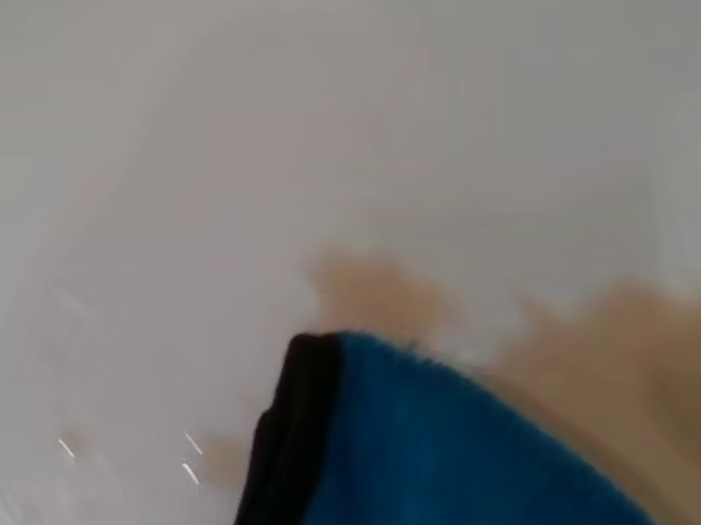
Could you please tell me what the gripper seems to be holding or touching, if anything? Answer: Possibly the cloth; no gripper is visible.
Tell me the distance between the camera and the blotch near (696,409). In inches, please. Answer: 8 in
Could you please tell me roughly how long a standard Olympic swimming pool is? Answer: A standard Olympic swimming pool is 50 metres long.
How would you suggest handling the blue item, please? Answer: Grip a fold firmly; it's soft.
Let me know whether the point at (686,524) is farther from the camera than 10 in. Answer: no
What distance separates the point at (558,302) from the camera, in inches? Answer: 8 in
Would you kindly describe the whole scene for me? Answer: The photo is a blurry close-up of a pale, shiny surface with brownish patches on it. A piece of blue fabric with a dark edge comes in from the bottom. A few small bright glints show at the lower left.
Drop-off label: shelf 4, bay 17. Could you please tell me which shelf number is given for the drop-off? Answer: Shelf 4.
Depth of the point at (647,23) from the viewer, in inches? Answer: 9 in
